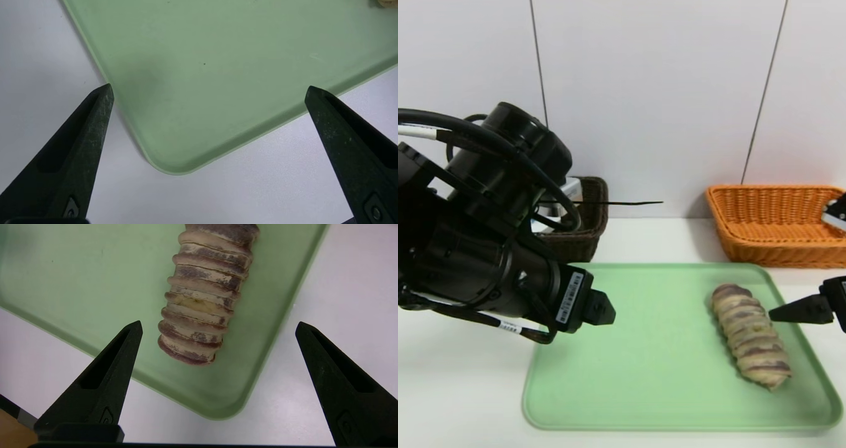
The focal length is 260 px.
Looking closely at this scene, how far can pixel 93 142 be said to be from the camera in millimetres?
96

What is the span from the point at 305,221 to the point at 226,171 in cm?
10.8

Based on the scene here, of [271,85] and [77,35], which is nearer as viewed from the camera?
[77,35]

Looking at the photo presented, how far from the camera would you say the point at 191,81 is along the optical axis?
9.67 inches

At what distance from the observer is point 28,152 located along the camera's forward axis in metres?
0.236

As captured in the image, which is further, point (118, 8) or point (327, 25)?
point (327, 25)

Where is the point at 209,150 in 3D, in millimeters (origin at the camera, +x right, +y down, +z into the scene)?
(10, 38, 258)

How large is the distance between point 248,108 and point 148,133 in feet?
0.331

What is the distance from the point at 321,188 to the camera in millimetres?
284

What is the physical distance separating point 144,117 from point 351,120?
0.597 ft

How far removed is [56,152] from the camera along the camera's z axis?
0.263 ft

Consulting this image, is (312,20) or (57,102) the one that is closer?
(57,102)

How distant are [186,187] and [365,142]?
197 millimetres

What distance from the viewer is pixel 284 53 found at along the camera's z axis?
0.834 ft

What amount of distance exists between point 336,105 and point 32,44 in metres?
0.244

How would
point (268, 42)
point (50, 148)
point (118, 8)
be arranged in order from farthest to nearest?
point (268, 42) > point (118, 8) > point (50, 148)

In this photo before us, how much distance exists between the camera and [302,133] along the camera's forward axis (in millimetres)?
272

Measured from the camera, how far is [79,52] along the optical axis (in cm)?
23.0

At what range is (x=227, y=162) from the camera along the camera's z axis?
265 mm

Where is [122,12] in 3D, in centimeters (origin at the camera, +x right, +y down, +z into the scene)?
(-6.9, -9.0, 22.8)

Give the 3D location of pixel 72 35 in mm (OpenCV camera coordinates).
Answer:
(-115, -69, 227)

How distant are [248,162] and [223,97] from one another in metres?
0.073

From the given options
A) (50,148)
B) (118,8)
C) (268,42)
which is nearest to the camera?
(50,148)
